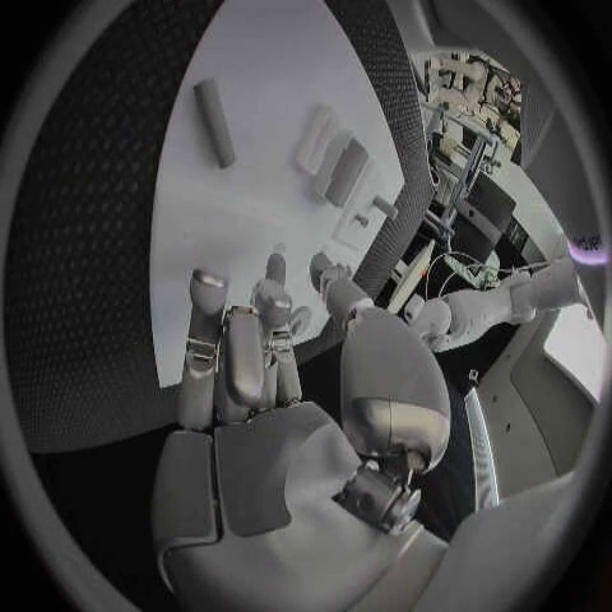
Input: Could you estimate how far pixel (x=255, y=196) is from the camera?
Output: 0.139 m.
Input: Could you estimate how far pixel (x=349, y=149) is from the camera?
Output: 0.145 m.
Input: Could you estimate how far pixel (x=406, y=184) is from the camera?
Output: 0.309 m.
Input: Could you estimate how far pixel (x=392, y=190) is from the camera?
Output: 0.278 m.
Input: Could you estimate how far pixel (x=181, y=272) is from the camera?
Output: 0.129 m.
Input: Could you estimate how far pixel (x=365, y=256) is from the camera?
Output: 0.371 m.
